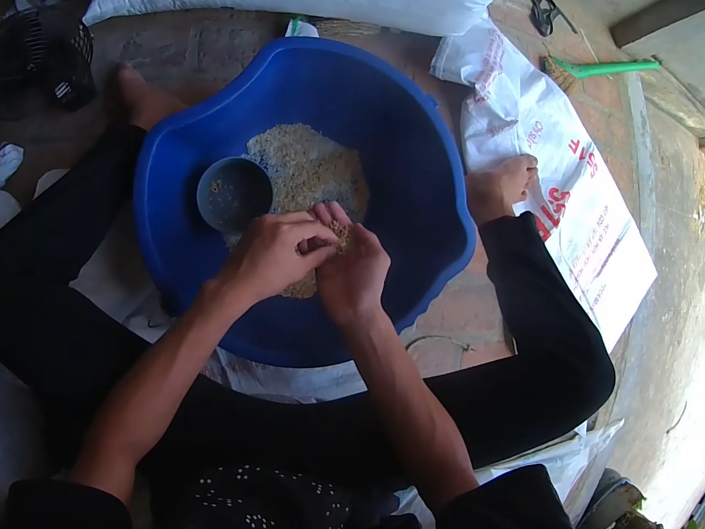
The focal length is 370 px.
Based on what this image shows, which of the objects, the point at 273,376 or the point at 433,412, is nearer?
the point at 433,412

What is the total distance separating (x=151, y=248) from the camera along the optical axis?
0.415 meters

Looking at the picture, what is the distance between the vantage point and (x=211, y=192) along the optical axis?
57.6cm

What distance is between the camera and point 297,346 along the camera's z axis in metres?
0.487

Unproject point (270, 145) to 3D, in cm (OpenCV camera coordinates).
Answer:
(-14.2, -21.0, 61.1)

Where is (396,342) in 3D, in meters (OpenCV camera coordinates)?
(0.052, 0.090, 0.416)

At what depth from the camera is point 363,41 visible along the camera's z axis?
25.54 inches

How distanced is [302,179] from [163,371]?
415mm

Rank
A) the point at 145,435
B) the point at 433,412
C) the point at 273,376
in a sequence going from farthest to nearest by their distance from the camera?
the point at 273,376 > the point at 433,412 > the point at 145,435

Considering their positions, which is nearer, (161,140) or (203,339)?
(203,339)

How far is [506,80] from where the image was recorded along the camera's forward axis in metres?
0.625

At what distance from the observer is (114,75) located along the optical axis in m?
0.510

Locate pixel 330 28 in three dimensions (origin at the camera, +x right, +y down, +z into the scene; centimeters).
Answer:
(-3.1, -46.7, 62.0)

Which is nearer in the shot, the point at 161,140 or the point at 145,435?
the point at 145,435

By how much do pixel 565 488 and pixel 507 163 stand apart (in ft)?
3.389

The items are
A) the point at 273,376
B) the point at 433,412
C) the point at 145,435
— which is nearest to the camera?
the point at 145,435

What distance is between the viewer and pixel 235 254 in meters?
0.396

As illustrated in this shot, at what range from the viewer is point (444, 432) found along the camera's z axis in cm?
38.0

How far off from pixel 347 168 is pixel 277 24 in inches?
13.97

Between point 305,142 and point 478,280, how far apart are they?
45.2cm

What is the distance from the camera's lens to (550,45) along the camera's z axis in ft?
2.585

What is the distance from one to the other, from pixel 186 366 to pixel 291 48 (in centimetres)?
42.8

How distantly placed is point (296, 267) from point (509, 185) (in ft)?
1.505
